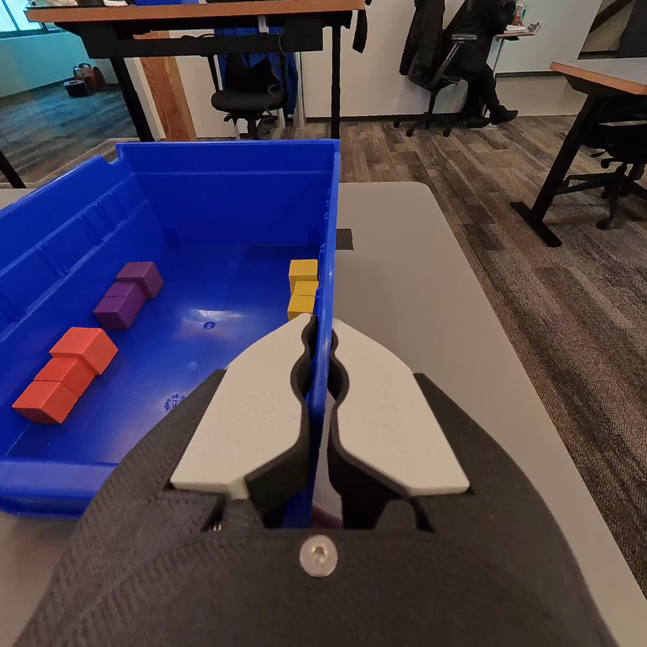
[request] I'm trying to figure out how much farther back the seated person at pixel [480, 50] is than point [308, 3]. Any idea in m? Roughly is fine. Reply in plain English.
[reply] Close to 1.9 m.
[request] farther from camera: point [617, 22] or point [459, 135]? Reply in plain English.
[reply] Farther: point [617, 22]
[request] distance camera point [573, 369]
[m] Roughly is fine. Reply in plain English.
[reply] That's 1.2 m.
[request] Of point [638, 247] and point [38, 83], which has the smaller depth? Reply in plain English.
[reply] Point [638, 247], it seems.
